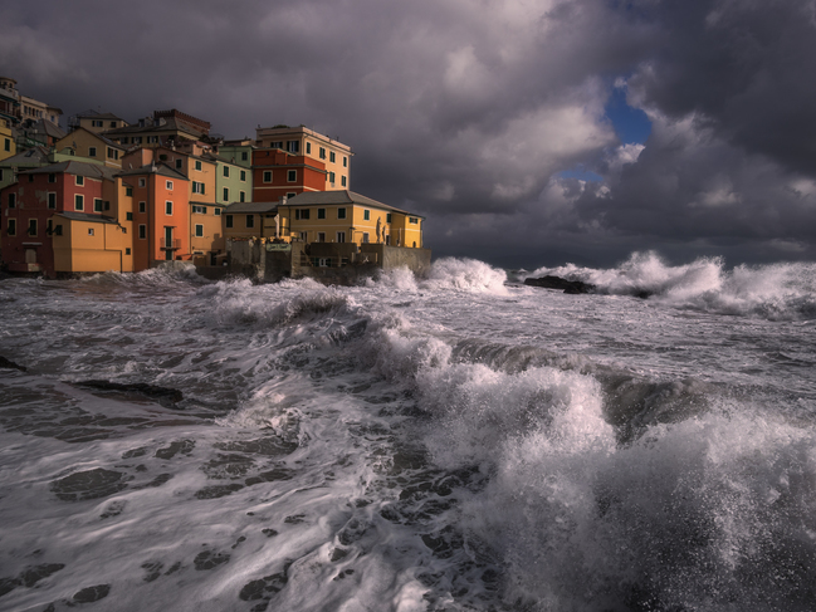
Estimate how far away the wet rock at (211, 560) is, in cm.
343.4
